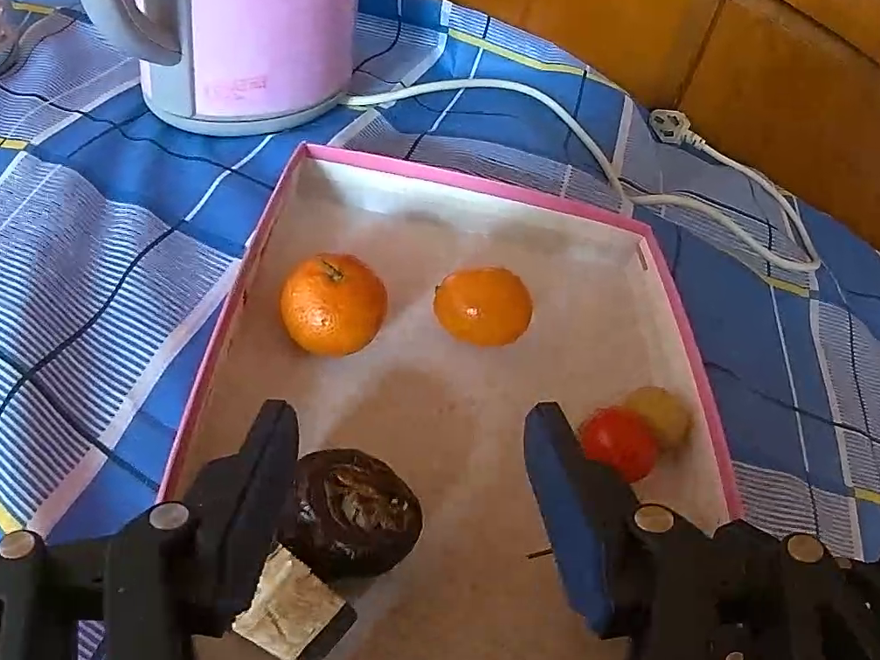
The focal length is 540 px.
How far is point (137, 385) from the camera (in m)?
0.177
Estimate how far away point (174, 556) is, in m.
0.067
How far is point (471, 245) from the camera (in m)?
0.265
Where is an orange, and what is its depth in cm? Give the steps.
Position in the image: (333, 302)
Opposite edges: (280, 304), (386, 304)
Apparent size = 386 - 280 = 106 px
Real size: about 3.8 cm
Depth = focal length * real size / apparent size = 540 * 3.8 / 106 = 19.4 cm
